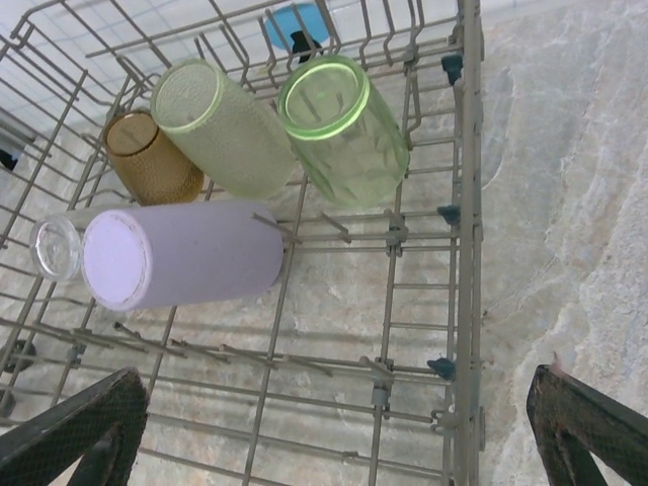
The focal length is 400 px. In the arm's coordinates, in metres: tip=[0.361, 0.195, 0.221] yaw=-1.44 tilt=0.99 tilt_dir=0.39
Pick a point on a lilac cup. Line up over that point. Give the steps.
Lilac cup: pixel (183, 254)
Spot straight below the gripper: (444, 428)
Error right in the picture ≈ -0.129 m
Error up in the picture ≈ 0.094 m
Picture right, in the arm's axes = (cos(yaw), sin(yaw)) = (cos(-1.44), sin(-1.44)) = (0.130, -0.991)
Picture up, in the arm's axes = (-sin(yaw), cos(yaw)) = (0.991, 0.130)
Move = error right * picture right + error up * picture up = -0.129 * (0.130, -0.991) + 0.094 * (0.991, 0.130) = (0.076, 0.140) m
New position = tip + move = (0.361, 0.195) + (0.076, 0.140) = (0.437, 0.335) m
Length of the move = sqrt(0.076^2 + 0.140^2) = 0.159 m
Lined up before the move (within 0.02 m)? 0.159 >= 0.02, so no
